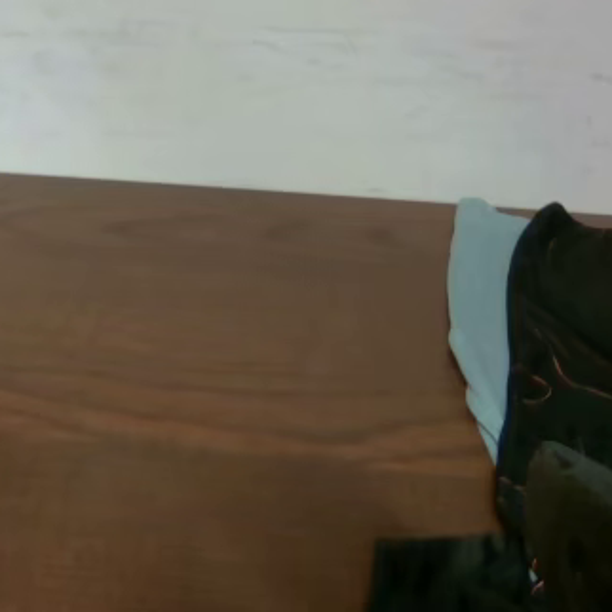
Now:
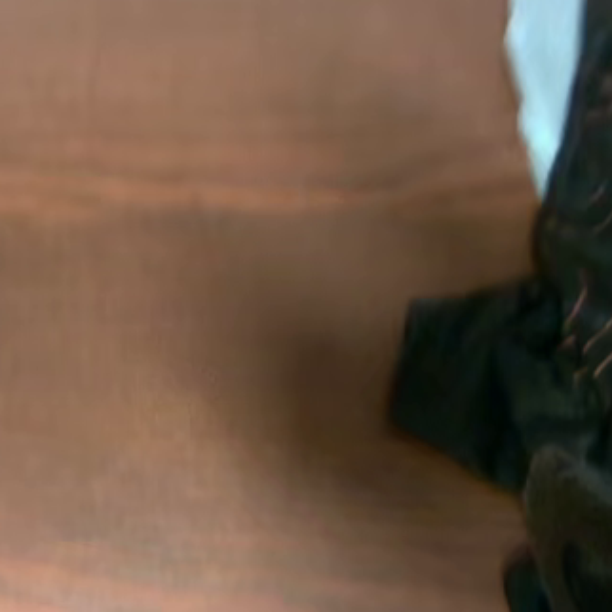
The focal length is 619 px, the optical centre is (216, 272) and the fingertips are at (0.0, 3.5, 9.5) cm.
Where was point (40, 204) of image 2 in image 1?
[24, 424]
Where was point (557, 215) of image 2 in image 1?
[509, 475]
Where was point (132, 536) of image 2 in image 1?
out of view
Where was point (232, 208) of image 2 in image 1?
[206, 446]
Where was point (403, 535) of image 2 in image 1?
out of view
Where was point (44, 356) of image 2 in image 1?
out of view
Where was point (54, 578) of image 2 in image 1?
out of view
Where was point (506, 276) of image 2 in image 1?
[468, 529]
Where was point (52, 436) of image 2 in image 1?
out of view
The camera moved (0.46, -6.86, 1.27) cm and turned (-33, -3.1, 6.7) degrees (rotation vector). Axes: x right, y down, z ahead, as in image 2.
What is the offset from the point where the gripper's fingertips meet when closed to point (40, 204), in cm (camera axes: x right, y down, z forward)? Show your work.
In image 1: (24, 424)
Lens distortion: small
Without the rotation = (24, 424) rotated by (33, 3.1, -6.7) degrees = (55, 78)
Parallax in y = 78 - 204 = -126 px
Pixels from centre = 78 - 272 = -194 px
Depth = (focal length * move down - pixels from centre * move ahead) / parallax = (619 * (-6.86) - (-194) * 1.27) / (-126) = (-4246.34 - (-246.38)) / (-126) = -3999.96 / (-126) = 31.7 cm
Right of the camera = (x - centre x) * depth / focal length = (40 - 216) * 31.7 / 619 = -9.0 cm
Down from the camera = (y - centre y) * depth / focal length = (204 - 272) * 31.7 / 619 = -3.5 cm
Offset = (right, down, depth) - fingertips = (-9.0, -3.5, 31.7) - (0.0, 3.5, 9.5) = (-9.0, -7.0, 22.2) cm
Is that point where the fingertips would close? no
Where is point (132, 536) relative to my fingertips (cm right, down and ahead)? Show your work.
In image 1: out of view, so can't triangulate
Estimated depth ≈ 24.3 cm
Right of the camera = (x - centre x) * depth / focal length = (132 - 216) * 24.3 / 619 = -3.3 cm
Down from the camera = (y - centre y) * depth / focal length = (536 - 272) * 24.3 / 619 = 10.4 cm
Offset = (right, down, depth) - fingertips = (-3.3, 10.4, 24.3) - (0.0, 3.5, 9.5) = (-3.3, 6.9, 14.8) cm
Is that point where the fingertips would close? no
